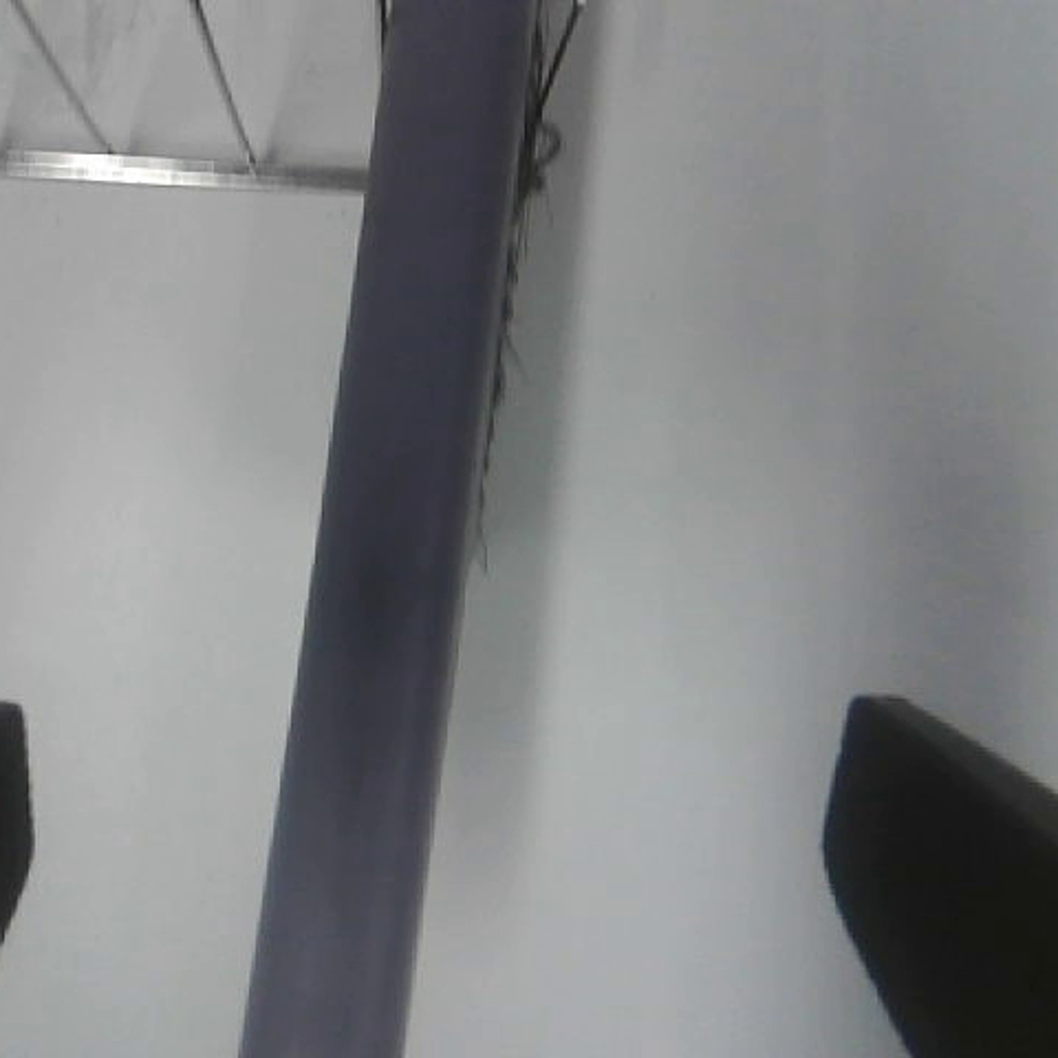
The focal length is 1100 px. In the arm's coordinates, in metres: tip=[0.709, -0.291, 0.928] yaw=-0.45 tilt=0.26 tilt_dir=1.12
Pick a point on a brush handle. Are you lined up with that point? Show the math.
Brush handle: at (397, 571)
Spot straight below the gripper: (420, 613)
Error right in the image ≈ -0.004 m
Error up in the image ≈ 0.007 m
Image right, in the arm's axes = (cos(yaw), sin(yaw)) = (cos(-0.45), sin(-0.45)) = (0.900, -0.435)
Image up, in the arm's axes = (-sin(yaw), cos(yaw)) = (0.435, 0.900)
Move = error right × image right + error up × image up = -0.004 × (0.900, -0.435) + 0.007 × (0.435, 0.900) = (-0.001, 0.008) m
Target = tip + move = (0.709, -0.291) + (-0.001, 0.008) = (0.708, -0.283) m
Distance to move = √((-0.001)² + 0.008²) = 0.008 m
Lined up (within 0.02 m)? 0.008 < 0.02, so yes
